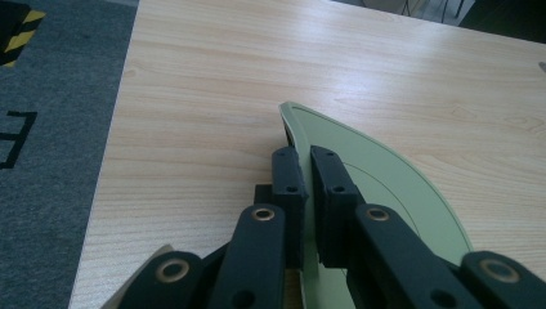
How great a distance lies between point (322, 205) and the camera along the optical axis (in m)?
0.081

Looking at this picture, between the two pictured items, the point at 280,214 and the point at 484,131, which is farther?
the point at 484,131

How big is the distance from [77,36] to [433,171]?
1.361 m

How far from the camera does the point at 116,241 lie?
0.130 meters

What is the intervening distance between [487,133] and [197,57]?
272mm

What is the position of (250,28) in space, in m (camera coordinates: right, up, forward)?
(-0.021, 0.118, 0.262)

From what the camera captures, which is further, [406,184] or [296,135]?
[406,184]

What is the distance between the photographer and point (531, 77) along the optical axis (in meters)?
0.368

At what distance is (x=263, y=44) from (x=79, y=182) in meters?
0.786

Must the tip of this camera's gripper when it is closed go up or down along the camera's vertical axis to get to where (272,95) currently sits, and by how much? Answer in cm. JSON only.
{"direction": "up", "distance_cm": 5.3}

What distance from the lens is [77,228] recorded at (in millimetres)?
726

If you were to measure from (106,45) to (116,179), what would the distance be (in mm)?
1226

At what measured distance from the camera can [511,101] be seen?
1.033ft

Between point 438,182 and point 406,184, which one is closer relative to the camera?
point 406,184

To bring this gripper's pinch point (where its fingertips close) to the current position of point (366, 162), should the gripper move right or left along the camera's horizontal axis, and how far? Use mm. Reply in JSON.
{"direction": "right", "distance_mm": 52}

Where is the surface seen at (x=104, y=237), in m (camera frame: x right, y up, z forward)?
(-0.079, -0.039, 0.130)

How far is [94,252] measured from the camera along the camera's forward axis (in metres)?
0.125

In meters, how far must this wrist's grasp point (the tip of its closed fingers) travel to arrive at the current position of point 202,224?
0.062

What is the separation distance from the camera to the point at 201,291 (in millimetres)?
56

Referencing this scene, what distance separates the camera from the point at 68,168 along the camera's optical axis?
806mm

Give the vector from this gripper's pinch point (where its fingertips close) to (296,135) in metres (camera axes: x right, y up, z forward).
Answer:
(0.001, 0.016, 0.010)

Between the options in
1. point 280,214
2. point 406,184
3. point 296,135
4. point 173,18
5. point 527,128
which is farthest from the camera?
point 527,128

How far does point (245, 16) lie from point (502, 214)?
0.276 metres

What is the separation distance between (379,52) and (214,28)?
0.576ft

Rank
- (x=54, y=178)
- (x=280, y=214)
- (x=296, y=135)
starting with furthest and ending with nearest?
(x=54, y=178) → (x=296, y=135) → (x=280, y=214)

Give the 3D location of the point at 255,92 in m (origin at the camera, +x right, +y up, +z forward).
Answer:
(-0.013, 0.048, 0.213)

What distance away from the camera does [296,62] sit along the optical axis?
0.819ft
